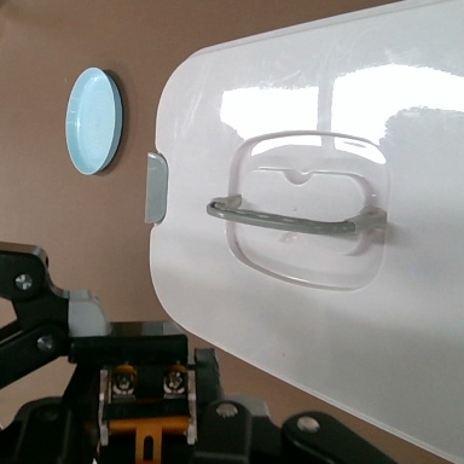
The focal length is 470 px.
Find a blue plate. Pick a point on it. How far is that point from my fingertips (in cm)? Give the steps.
Where the fingertips would meet: pixel (148, 374), depth ≈ 16.4 cm
Blue plate: pixel (94, 111), depth ≈ 80.6 cm
Forward = object depth - fingertip depth = 80.6 - 16.4 = 64.2 cm
Right of the fingertips ≈ -13.5 cm
Down from the fingertips ≈ -21.8 cm
Total distance = sqrt(forward^2 + right^2 + down^2) = sqrt(64.2^2 + (-13.5)^2 + (-21.8)^2) = 69.1 cm
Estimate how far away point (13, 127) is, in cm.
117.9
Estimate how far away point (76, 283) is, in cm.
90.8
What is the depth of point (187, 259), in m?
0.39
